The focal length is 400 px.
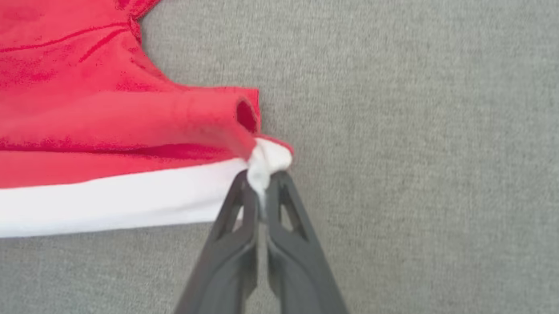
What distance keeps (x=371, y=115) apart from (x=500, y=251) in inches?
3.25

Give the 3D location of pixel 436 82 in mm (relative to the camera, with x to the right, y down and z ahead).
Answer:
(78, -37, 194)

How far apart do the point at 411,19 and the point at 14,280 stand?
0.823ft

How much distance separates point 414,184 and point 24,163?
0.17 metres

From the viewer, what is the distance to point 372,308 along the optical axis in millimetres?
174

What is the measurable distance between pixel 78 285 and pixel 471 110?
0.21 metres

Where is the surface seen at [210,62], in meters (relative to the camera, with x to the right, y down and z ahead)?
(-0.038, -0.052, 0.212)

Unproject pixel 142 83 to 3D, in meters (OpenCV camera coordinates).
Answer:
(-0.072, -0.039, 0.204)

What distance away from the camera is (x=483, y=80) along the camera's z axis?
0.19 meters

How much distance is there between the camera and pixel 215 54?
21.3cm

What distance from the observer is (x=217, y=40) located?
215 mm

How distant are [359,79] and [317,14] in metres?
0.05

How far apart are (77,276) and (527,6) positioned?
270 mm

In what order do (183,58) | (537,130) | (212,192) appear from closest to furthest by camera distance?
(212,192), (537,130), (183,58)

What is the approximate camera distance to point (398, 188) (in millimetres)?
184

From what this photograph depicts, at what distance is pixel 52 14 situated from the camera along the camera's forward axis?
0.726 feet

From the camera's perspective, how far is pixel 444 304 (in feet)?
0.56

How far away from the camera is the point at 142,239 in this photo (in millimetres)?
194

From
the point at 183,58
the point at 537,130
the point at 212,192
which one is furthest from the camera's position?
the point at 183,58

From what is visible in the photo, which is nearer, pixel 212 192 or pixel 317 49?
pixel 212 192

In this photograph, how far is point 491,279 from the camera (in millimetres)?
170

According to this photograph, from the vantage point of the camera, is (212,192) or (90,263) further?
(90,263)
